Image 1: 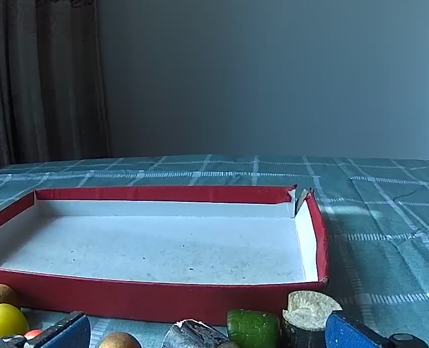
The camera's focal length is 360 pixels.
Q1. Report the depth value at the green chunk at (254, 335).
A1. 7.0 inches

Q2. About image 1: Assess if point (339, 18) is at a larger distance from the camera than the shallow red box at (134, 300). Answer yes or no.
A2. Yes

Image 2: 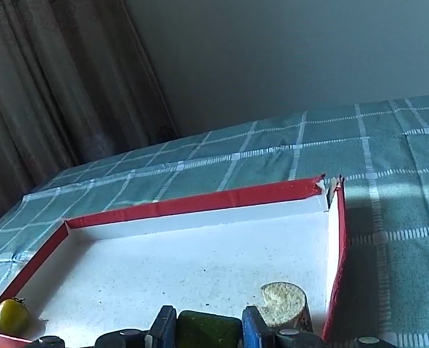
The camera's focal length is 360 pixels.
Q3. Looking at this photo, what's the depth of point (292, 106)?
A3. 47.0 inches

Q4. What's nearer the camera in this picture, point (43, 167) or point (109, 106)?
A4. Point (43, 167)

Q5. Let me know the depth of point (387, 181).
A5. 13.4 inches

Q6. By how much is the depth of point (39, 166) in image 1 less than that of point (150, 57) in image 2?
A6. 26.1 inches

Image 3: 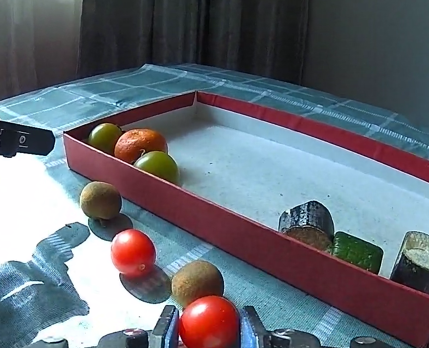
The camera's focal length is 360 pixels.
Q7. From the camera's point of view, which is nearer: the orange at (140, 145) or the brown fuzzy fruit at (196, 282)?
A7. The brown fuzzy fruit

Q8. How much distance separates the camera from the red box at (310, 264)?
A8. 7.0 inches

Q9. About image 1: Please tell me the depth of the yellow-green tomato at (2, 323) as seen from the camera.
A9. 7.1 inches

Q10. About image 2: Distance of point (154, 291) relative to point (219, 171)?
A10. 9.0 inches

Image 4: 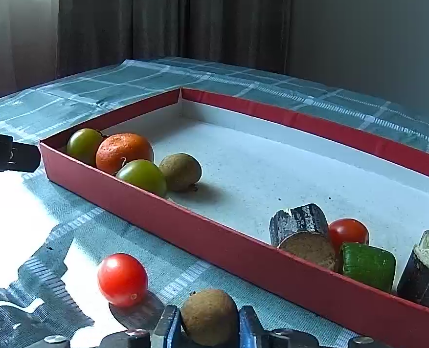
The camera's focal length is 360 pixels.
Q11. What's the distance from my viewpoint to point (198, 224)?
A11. 7.4 inches

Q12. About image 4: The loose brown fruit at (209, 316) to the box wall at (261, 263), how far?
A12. 2.1 inches

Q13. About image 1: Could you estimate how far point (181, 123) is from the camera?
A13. 52.2 inches

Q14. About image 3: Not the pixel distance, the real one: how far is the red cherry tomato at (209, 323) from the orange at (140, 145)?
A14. 6.9 inches

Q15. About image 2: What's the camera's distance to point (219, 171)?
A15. 19.6 inches

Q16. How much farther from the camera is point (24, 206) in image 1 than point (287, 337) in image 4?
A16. 11.8 inches

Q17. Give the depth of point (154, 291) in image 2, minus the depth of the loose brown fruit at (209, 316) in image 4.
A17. 6.9 inches

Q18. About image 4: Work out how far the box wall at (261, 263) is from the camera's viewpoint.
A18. 6.8 inches

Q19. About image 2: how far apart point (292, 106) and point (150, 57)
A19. 22.8 inches

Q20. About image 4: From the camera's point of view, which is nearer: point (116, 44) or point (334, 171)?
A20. Point (334, 171)

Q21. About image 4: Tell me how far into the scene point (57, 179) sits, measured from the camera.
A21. 10.6 inches

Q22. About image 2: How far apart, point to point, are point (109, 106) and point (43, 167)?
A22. 14.6 inches

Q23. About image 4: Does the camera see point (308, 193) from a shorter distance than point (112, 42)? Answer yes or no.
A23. Yes

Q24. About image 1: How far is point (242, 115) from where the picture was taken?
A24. 48.8 inches

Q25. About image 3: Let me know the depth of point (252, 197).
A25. 11.0 inches

